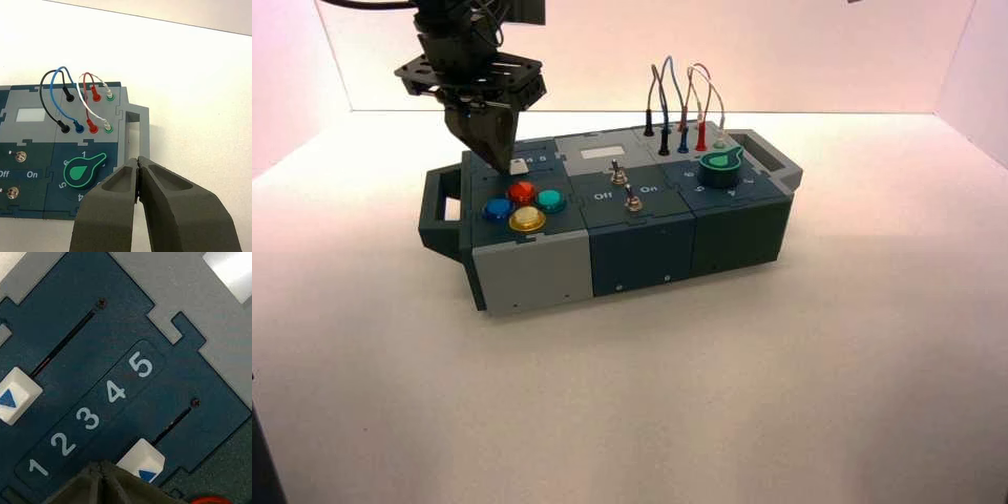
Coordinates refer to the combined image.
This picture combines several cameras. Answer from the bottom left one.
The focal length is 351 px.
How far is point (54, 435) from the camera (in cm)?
14.4
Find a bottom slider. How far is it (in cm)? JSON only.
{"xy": [142, 463], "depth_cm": 14.2}
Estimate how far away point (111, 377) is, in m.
0.140
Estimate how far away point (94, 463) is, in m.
0.142
